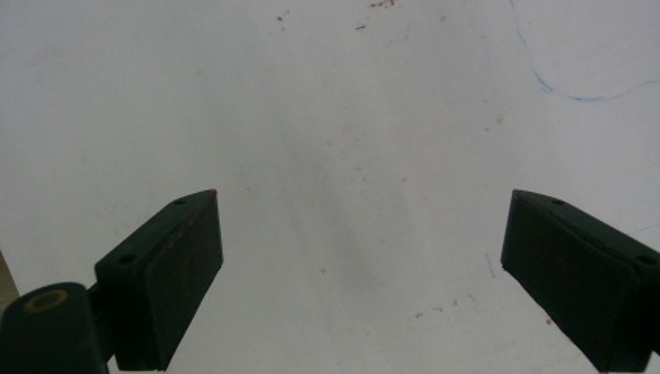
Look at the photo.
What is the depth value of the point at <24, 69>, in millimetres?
About 178 millimetres.
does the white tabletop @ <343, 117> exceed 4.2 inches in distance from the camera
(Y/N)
Y.
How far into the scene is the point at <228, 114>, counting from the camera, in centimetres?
About 17.7 centimetres.
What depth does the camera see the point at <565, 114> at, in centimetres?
About 17.2 centimetres.
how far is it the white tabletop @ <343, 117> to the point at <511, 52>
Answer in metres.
About 0.091 metres.
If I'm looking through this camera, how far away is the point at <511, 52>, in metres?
About 0.170 metres.
